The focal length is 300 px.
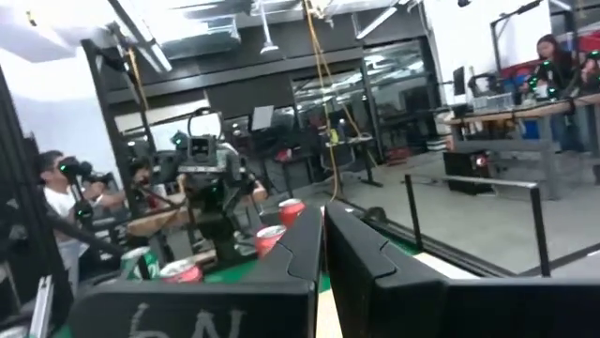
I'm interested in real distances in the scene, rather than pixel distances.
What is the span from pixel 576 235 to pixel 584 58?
224.0cm

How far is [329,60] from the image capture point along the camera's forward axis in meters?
4.473

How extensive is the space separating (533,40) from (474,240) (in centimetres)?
288.0

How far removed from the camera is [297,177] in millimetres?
4195

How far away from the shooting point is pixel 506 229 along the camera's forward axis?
2240 millimetres

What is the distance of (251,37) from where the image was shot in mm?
4286

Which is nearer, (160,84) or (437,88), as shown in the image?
(160,84)

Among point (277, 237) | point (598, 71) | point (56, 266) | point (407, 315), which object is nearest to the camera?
point (407, 315)

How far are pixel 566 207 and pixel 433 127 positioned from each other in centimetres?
245.3

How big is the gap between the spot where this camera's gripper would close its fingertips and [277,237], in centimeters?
45.6

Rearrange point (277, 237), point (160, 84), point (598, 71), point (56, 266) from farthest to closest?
point (160, 84) → point (598, 71) → point (56, 266) → point (277, 237)

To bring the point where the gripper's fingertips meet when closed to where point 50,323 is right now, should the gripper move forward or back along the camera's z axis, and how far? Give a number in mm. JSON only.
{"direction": "forward", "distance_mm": 505}

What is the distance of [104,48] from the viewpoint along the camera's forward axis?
338.4 cm

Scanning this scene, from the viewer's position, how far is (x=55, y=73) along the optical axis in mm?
3270

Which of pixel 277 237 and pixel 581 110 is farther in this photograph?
pixel 581 110

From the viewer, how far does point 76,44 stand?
330.0 centimetres

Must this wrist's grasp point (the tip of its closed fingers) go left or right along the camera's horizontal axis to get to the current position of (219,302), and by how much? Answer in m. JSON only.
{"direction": "left", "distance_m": 0.019}

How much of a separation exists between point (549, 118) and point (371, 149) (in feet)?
6.876

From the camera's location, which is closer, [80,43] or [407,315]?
[407,315]

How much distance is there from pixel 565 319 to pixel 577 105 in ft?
14.309

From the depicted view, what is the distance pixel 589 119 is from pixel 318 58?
3221 mm

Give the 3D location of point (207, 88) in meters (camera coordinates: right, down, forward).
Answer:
(-1.224, -1.088, 4.138)

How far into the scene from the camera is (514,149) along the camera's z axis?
3333 mm

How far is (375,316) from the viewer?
0.195 ft

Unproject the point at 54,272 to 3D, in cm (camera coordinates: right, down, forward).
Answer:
(-54.2, 23.1, 67.3)

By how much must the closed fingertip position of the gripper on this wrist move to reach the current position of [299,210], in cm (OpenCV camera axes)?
(-0.6, 8.3, 63.1)

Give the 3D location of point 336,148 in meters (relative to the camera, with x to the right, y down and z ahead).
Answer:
(0.551, -0.288, 4.395)
